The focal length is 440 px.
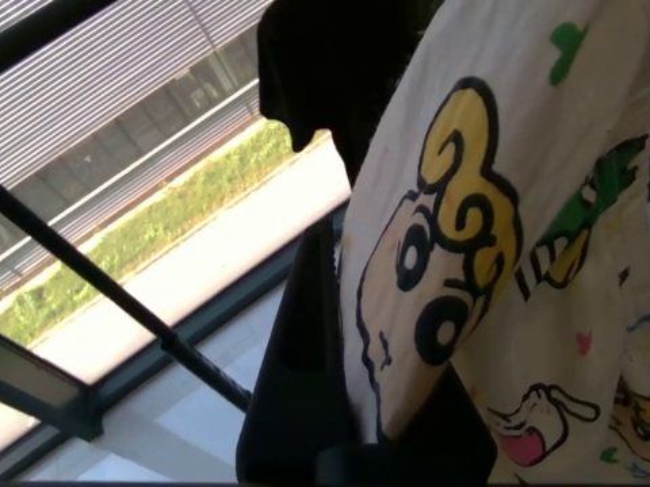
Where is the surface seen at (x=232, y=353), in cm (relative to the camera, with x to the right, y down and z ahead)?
(-26.0, 30.6, 121.1)

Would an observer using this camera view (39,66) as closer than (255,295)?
Yes

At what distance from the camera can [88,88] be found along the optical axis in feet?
3.099

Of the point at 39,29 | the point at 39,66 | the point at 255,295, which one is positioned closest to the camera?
the point at 39,29

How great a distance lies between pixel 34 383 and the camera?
40.33 inches

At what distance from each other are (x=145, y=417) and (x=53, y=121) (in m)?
0.785

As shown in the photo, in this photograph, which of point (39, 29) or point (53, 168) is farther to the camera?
point (53, 168)

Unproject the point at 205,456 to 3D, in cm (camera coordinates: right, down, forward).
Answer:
(-29.4, 51.9, 105.5)

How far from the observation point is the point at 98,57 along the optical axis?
925mm

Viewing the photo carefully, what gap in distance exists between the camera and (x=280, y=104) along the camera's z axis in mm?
614

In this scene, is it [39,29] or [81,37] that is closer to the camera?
[39,29]

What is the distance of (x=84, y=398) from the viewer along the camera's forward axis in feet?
3.809

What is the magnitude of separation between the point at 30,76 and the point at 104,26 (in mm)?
186

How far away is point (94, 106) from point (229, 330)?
0.681 metres

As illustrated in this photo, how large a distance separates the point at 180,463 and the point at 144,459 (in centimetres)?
11.0

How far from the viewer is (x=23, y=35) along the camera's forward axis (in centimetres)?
57.3

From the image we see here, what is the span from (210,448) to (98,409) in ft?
1.236

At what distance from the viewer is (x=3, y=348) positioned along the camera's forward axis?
0.996m

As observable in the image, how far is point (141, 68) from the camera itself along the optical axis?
994 millimetres

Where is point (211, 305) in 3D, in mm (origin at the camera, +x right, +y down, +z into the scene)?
(-340, 183, 1297)

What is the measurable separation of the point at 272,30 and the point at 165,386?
1.012m

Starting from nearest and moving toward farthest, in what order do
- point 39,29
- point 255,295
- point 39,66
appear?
1. point 39,29
2. point 39,66
3. point 255,295

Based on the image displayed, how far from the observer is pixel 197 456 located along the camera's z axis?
106.0cm
